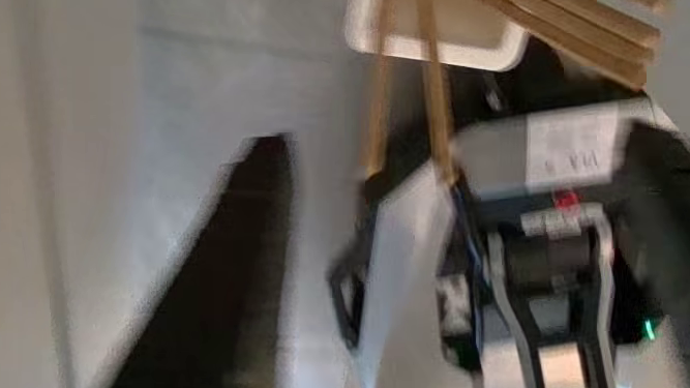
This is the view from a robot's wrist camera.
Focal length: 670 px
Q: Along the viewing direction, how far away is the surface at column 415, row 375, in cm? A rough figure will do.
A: The surface at column 415, row 375 is at a depth of 93 centimetres.
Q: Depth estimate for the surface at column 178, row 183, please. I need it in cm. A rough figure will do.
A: The surface at column 178, row 183 has a depth from the camera of 102 centimetres.
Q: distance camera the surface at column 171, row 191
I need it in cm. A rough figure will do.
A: The surface at column 171, row 191 has a depth from the camera of 102 centimetres.
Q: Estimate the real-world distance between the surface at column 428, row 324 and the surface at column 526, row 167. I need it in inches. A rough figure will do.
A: The 3D distance between the surface at column 428, row 324 and the surface at column 526, row 167 comes to 10 inches.
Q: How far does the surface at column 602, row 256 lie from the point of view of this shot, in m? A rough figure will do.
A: The distance between the lens and the surface at column 602, row 256 is 0.82 metres.
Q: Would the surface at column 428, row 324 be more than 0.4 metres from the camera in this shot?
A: yes
